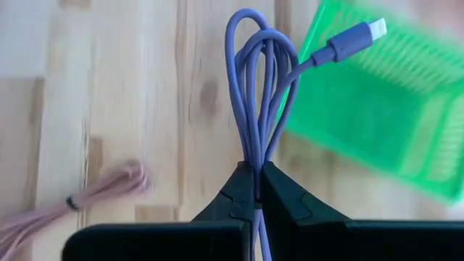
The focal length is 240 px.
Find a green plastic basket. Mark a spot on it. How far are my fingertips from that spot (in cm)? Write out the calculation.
Where the fingertips would meet: pixel (258, 171), depth: about 10.9 cm
Green plastic basket: pixel (378, 109), depth: about 23.0 cm
Ahead = object depth - fingertip depth = 23.0 - 10.9 = 12.1 cm
Right of the fingertips: about 13.0 cm
Down from the fingertips: about -4.0 cm
Distance = sqrt(ahead^2 + right^2 + down^2) = sqrt(12.1^2 + 13.0^2 + (-4.0)^2) = 18.2 cm
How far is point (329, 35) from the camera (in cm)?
21.1
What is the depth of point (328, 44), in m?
0.091
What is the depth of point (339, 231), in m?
0.037
